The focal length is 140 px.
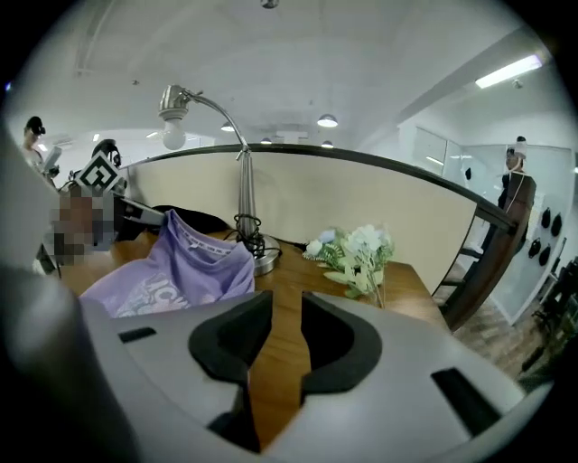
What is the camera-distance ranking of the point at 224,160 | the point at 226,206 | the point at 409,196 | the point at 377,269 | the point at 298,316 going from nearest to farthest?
1. the point at 298,316
2. the point at 377,269
3. the point at 409,196
4. the point at 224,160
5. the point at 226,206

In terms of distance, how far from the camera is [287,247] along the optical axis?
15.17 inches

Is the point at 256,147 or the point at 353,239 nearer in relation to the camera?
the point at 353,239

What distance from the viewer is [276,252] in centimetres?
31.5

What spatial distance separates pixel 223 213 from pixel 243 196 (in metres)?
0.226

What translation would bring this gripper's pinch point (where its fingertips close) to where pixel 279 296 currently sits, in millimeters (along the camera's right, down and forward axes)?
(-10, 77, 129)

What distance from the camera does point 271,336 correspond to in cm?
16.5

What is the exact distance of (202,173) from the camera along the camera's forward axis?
1.363ft

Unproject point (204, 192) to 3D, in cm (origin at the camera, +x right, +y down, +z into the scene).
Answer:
(-30.2, -12.1, 43.9)

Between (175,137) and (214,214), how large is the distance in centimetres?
30.5

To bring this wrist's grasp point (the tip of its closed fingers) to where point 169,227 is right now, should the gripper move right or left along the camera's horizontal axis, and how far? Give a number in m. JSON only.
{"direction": "left", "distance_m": 0.234}

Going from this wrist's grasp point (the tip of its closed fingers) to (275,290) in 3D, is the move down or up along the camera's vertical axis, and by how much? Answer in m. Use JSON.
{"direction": "down", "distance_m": 0.071}

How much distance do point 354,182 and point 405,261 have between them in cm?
29.5

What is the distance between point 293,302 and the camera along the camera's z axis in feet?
0.740

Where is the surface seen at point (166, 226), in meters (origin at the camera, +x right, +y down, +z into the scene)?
(-0.255, 0.002, 0.230)

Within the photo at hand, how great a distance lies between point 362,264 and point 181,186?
26.41 inches

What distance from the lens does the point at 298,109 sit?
11.092 feet

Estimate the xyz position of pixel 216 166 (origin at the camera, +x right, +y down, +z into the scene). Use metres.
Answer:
(-0.235, -0.192, 0.394)

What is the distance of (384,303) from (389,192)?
0.258 m

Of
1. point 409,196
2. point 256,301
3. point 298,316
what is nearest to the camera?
point 256,301

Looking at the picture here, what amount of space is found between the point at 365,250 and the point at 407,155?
10.215 feet

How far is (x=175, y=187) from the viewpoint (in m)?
0.476

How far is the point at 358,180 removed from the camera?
305mm

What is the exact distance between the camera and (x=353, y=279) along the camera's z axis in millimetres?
234

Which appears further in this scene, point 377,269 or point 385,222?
point 385,222

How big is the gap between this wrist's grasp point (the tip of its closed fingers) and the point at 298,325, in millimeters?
130

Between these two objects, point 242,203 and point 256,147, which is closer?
point 242,203
